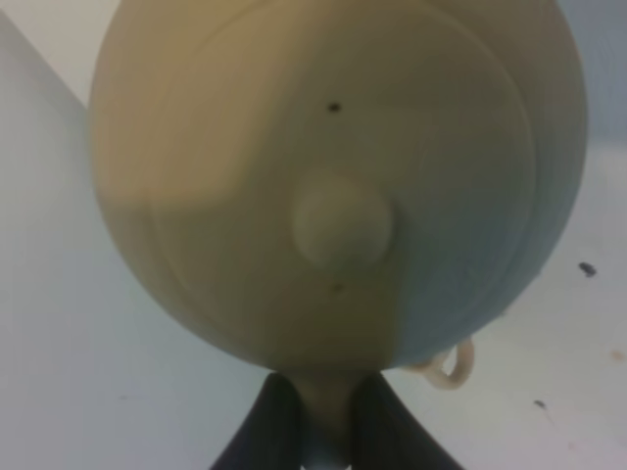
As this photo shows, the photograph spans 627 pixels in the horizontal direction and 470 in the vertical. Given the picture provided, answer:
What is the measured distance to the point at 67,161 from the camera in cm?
34.8

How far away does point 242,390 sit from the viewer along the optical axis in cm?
38.4

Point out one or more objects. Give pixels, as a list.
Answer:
- brown teapot (343, 196)

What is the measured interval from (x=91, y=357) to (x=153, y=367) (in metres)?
0.038

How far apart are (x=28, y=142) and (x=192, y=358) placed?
0.526ft

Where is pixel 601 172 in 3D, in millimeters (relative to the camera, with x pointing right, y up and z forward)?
(101, 21, 210)

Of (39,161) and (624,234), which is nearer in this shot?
(624,234)

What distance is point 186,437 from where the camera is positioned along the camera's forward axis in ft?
1.252

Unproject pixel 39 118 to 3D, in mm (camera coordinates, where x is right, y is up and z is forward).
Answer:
(-155, 65, 343)

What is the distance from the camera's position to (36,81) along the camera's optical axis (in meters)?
0.340

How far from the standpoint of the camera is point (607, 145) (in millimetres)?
201

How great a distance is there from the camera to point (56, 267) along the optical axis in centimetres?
36.0

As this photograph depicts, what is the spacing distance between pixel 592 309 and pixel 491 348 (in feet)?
0.186

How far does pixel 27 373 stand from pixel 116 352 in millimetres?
55

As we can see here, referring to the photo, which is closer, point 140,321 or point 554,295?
point 554,295

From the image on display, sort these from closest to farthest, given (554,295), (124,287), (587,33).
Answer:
(587,33) < (554,295) < (124,287)

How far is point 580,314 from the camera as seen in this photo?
0.862 ft

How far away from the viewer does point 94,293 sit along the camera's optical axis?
36.3 centimetres
